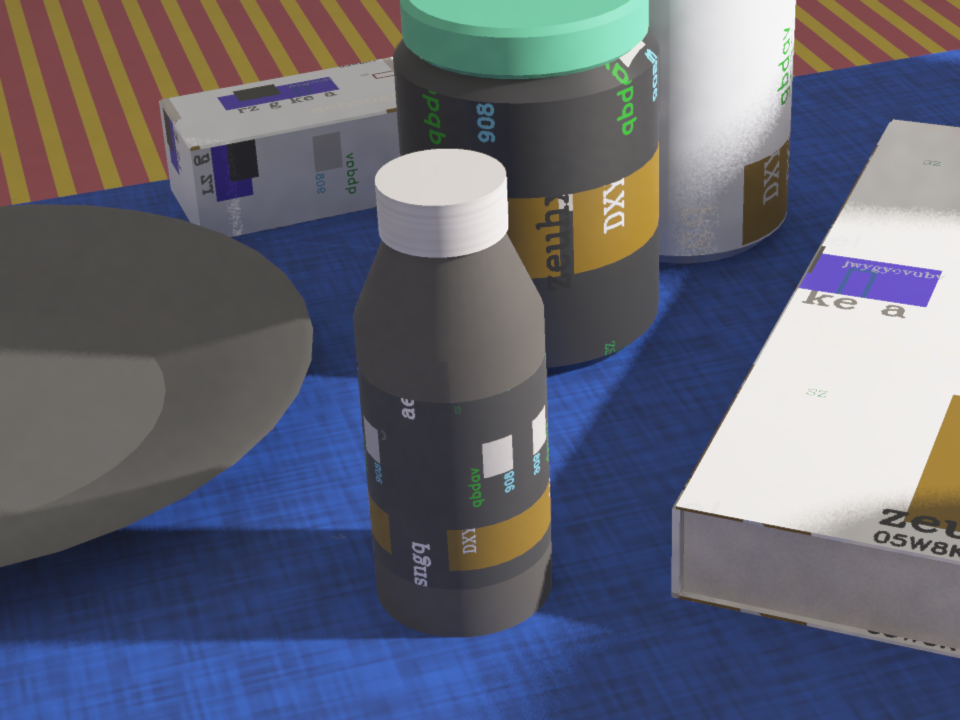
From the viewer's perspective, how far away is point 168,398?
1.933 ft

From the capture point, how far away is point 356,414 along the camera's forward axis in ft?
1.922

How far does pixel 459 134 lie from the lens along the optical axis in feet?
1.835

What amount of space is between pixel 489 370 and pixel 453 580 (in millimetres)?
59

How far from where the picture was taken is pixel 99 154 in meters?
2.492

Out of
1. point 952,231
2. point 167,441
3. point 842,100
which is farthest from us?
point 842,100

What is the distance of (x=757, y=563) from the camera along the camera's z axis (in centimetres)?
49.1

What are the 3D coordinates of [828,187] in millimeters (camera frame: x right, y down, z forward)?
(123, -61, 701)

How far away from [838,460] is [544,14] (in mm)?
149

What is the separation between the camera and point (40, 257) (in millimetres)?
655

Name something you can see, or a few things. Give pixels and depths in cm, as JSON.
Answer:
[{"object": "bottle", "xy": [453, 402], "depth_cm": 45.9}]

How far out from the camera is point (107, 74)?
2.717 m

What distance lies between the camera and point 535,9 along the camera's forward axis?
55.4 cm

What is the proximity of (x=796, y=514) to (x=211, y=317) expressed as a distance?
213 millimetres

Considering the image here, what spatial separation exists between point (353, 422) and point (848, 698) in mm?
179

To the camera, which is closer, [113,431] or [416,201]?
[416,201]

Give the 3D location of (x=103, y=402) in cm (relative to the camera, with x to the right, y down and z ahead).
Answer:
(-11.2, 1.3, 59.0)

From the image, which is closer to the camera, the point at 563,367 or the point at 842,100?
the point at 563,367
